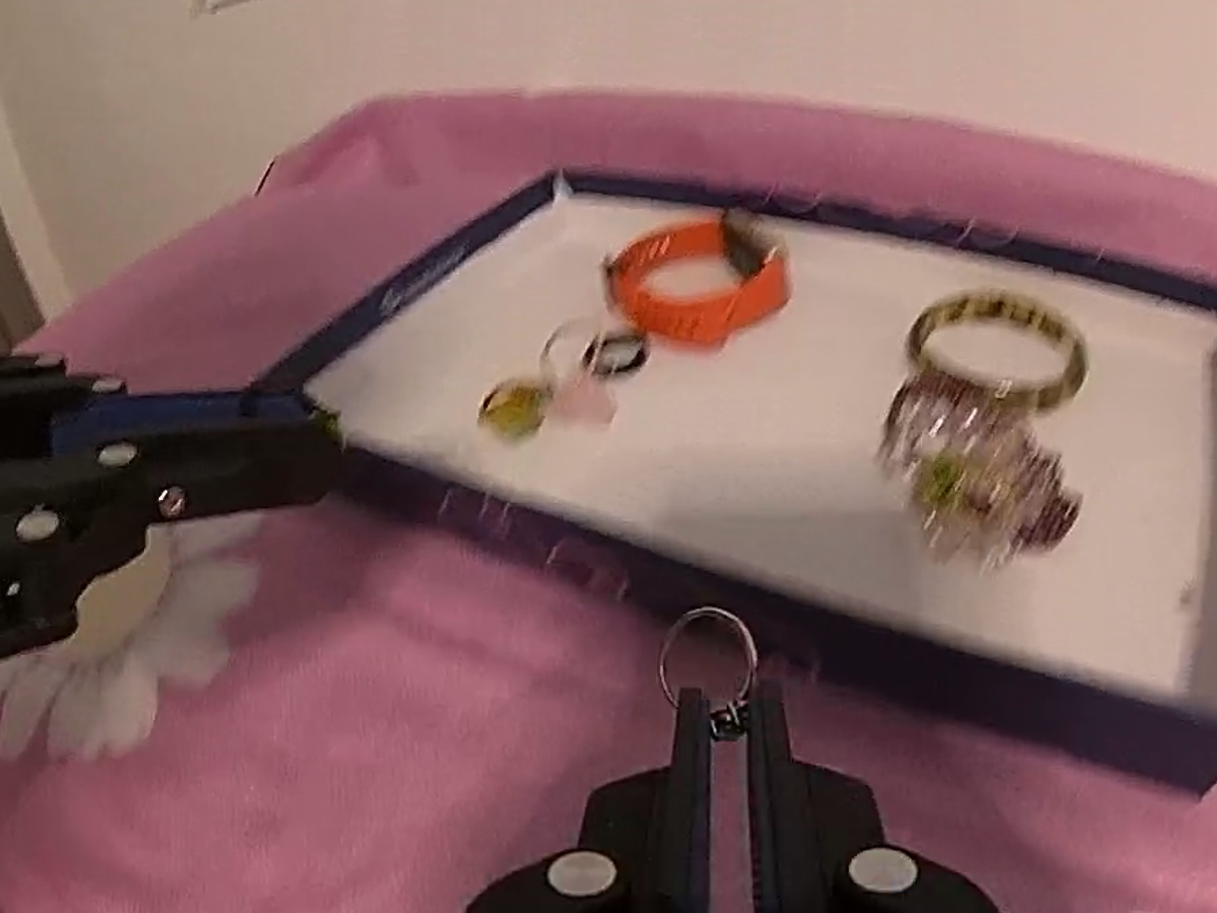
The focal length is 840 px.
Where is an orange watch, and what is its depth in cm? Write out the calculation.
Pixel: (704, 318)
Edge pixels: (617, 306), (786, 262)
Apparent size = √((786 − 617)² + (306 − 262)²) = 175 px
True size ≈ 6.4 cm
Distance from the camera = focal length × true size / apparent size = 840 × 6.4 / 175 = 30.7 cm
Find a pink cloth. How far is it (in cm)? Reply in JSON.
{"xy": [402, 723], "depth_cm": 19.0}
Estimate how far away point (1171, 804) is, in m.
0.158
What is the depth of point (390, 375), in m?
0.291
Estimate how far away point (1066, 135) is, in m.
0.332
